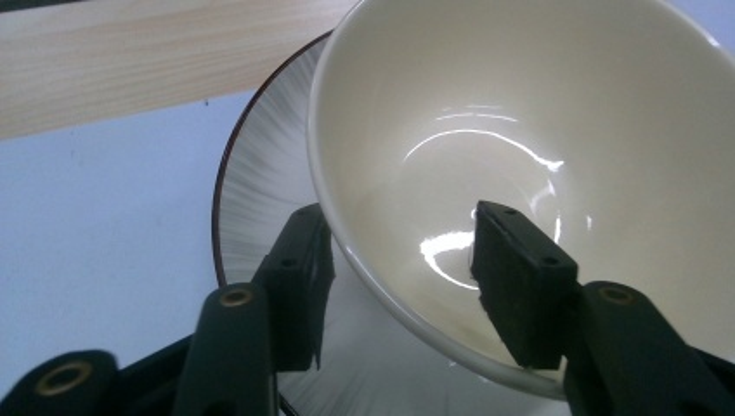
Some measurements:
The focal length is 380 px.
Prompt: Find the plate. Give the pixel, then the depth in millimeters. Not visible? Then just say "None".
Response: <260, 200>, 134 mm

Prompt: Find a bowl and give the pixel. Not visible? Then just say "None".
Response: <520, 130>

Prompt: Tell me how far into the scene pixel <118, 214> sits, measured from the camera.
Response: about 146 mm

